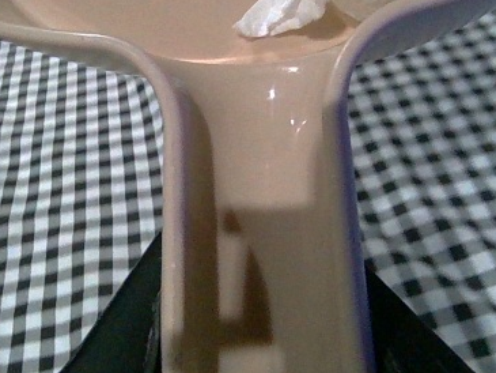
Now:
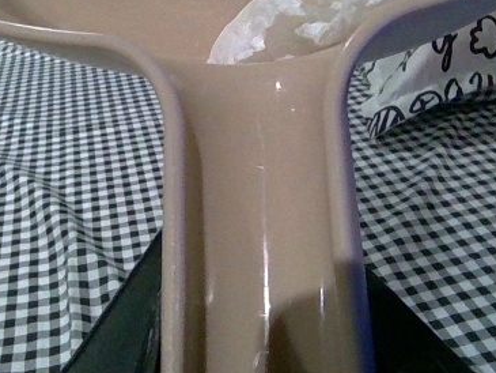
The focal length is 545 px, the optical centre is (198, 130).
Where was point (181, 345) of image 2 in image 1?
moved
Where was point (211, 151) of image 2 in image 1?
moved
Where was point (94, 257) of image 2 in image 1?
hidden
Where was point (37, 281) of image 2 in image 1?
[132, 149]
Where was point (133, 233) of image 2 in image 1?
hidden
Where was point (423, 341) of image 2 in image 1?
on the gripper
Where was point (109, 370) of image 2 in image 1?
on the gripper
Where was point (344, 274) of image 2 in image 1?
on the gripper
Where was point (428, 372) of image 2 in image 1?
on the gripper
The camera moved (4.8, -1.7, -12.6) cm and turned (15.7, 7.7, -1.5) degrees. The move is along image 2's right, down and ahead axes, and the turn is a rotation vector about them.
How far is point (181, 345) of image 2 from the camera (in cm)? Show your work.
Match in image 1: it moved, so can't triangulate
Estimated depth ≈ 7.0 cm
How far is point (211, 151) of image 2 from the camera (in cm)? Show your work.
Match in image 1: it moved, so can't triangulate
Estimated depth ≈ 8.9 cm
